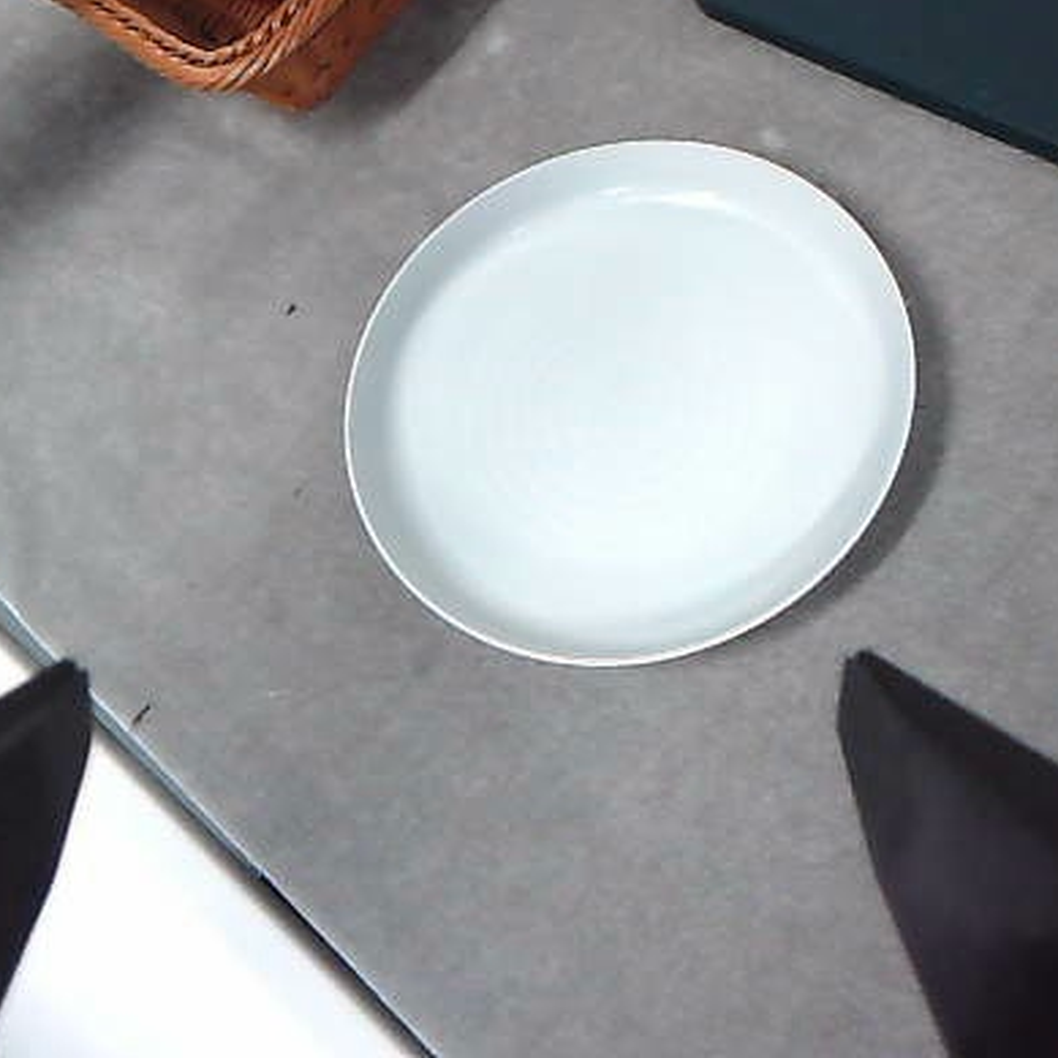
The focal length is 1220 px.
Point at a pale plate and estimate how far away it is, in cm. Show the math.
Location: (632, 398)
Opposite edges: (346, 403), (915, 403)
Size in pixels = 915 - 346 = 569 px
True size ~ 18.5 cm
Distance = focal length * true size / size in pixels = 1220 * 18.5 / 569 = 39.7 cm
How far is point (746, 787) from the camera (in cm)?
34.7
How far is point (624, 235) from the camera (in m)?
0.43
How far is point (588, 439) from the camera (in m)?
0.40
